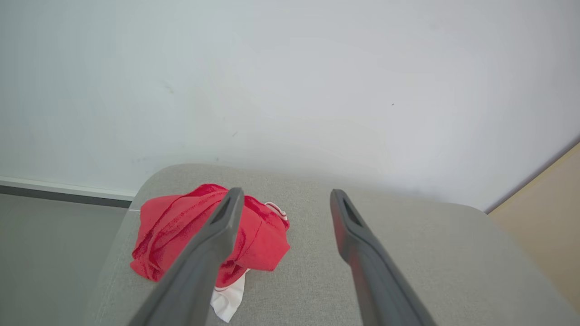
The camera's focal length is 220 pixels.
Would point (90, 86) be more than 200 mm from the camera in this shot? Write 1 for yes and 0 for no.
1
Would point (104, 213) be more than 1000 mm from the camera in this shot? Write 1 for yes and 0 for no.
0
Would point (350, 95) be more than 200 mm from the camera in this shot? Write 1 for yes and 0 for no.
1
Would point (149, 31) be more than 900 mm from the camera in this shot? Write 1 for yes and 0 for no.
0
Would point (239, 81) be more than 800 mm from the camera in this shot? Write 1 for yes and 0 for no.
0
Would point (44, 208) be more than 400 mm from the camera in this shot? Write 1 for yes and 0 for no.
1
